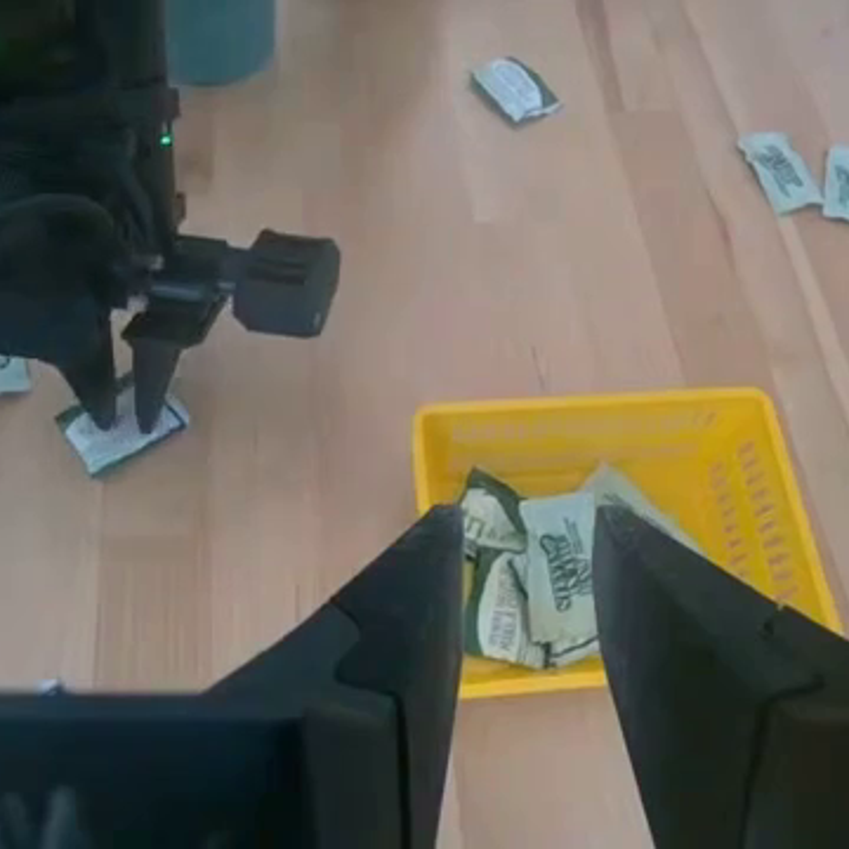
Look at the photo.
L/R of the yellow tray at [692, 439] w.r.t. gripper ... right
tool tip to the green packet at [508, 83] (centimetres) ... 42.7
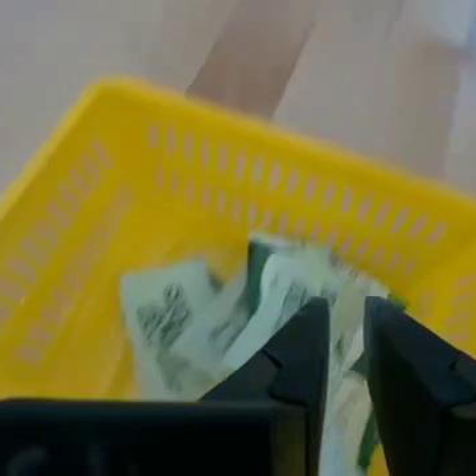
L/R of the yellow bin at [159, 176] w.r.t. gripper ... left
